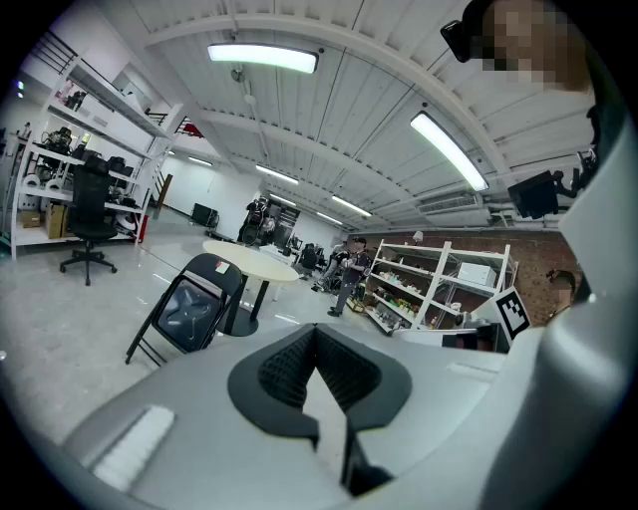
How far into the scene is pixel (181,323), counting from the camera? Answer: Close to 0.68 m.
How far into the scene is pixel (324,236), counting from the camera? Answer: Close to 5.54 m.
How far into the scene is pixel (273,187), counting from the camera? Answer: Close to 5.12 m.
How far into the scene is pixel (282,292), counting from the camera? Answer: Close to 2.94 m.
